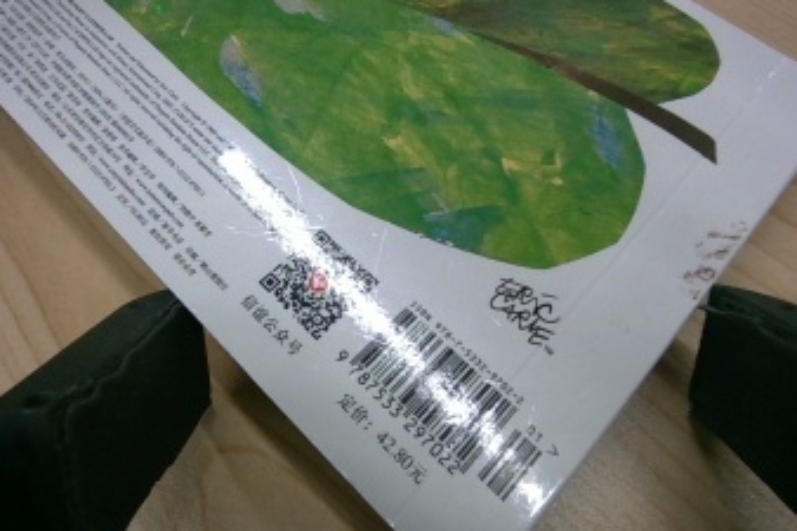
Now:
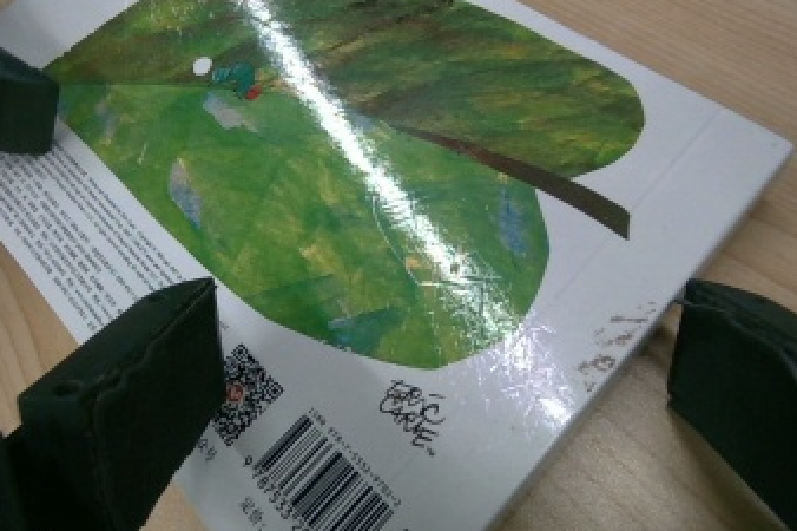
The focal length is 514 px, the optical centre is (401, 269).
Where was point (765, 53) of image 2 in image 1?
out of view
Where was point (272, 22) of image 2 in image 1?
out of view
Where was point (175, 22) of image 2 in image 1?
out of view
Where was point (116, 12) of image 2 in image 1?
out of view
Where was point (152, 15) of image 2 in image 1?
out of view
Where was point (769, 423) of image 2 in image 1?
on the gripper
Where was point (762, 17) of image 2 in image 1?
out of view
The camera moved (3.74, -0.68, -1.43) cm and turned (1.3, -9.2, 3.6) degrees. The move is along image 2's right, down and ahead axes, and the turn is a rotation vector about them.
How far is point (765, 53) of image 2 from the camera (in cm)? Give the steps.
Match in image 1: out of view, so can't triangulate
Depth by eye ≈ 13.4 cm
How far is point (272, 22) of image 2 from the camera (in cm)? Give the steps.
Match in image 1: out of view, so can't triangulate
Depth by eye ≈ 13.8 cm
